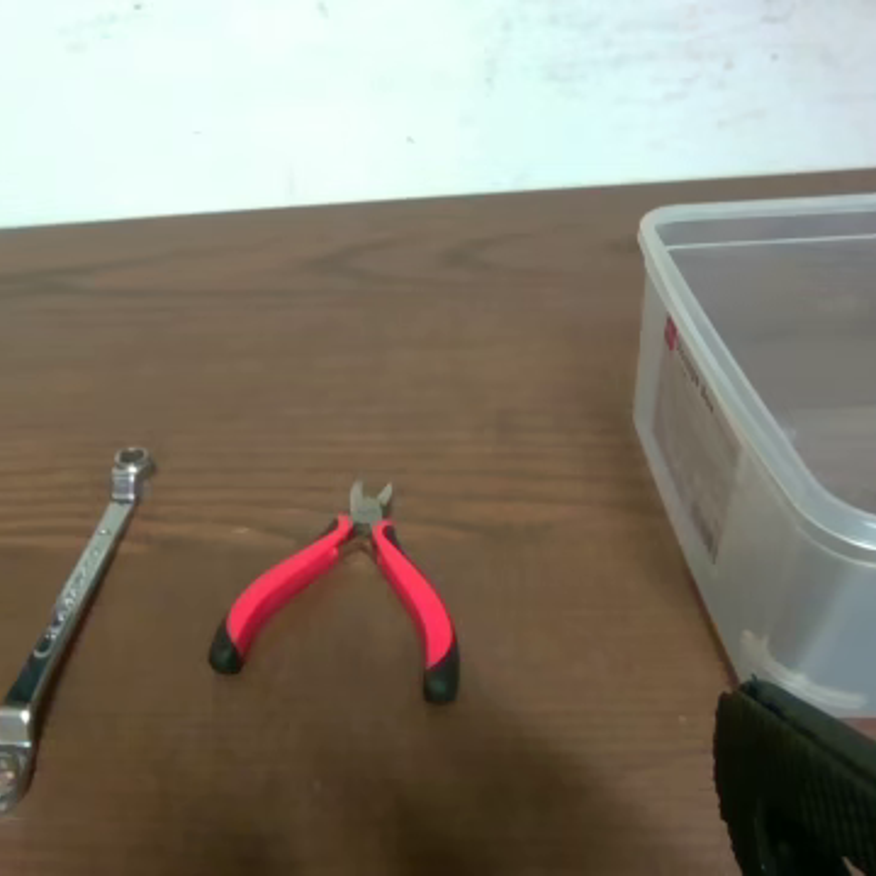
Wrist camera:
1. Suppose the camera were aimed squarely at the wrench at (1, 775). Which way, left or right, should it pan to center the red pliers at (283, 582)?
right
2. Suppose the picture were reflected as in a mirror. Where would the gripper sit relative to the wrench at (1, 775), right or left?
left
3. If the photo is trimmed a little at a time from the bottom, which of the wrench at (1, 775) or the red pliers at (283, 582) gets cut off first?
the wrench
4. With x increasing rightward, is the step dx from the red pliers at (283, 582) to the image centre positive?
yes
